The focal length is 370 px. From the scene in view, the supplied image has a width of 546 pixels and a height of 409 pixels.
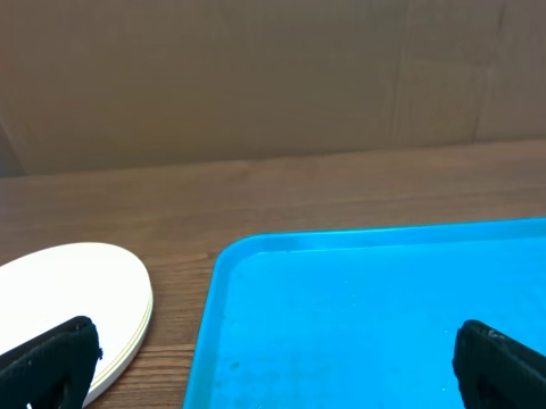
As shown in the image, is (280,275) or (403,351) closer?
(403,351)

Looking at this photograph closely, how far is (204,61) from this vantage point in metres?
0.55

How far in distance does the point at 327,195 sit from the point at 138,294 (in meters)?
0.27

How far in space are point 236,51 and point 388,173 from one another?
0.929ft

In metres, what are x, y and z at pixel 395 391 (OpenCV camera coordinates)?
(0.082, 0.126, 0.246)

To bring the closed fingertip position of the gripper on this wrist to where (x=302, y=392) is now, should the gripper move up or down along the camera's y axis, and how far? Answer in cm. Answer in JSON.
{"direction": "down", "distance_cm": 9.5}

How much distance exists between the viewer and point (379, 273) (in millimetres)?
349

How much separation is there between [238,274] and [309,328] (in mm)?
98

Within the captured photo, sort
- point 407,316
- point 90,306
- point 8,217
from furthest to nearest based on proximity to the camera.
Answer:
point 8,217
point 90,306
point 407,316

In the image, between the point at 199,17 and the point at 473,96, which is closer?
the point at 199,17

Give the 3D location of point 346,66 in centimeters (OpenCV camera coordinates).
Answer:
(10.9, -20.5, 54.6)

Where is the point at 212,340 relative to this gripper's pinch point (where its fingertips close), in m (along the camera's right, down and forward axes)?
(-0.048, 0.072, 0.193)

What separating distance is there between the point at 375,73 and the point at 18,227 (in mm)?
545

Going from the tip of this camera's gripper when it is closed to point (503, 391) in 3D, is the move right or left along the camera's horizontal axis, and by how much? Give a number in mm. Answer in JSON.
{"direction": "right", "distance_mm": 48}

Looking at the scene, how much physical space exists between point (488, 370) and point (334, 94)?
533 millimetres

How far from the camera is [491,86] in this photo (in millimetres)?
562

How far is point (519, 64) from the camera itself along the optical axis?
0.55m

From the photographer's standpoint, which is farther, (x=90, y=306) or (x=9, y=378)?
(x=90, y=306)

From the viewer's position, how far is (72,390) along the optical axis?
0.08m

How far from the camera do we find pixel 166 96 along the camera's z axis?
0.57 m

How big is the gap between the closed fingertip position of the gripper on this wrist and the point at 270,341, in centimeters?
21.0

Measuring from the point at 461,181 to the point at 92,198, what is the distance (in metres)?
0.52

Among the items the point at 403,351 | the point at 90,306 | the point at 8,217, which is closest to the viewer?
the point at 403,351

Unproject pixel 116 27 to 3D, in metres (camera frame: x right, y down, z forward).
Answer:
(-0.222, -0.251, 0.523)

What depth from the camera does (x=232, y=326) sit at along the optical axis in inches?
12.14

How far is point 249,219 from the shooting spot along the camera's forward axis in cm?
45.6

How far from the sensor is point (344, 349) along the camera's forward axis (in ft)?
0.91
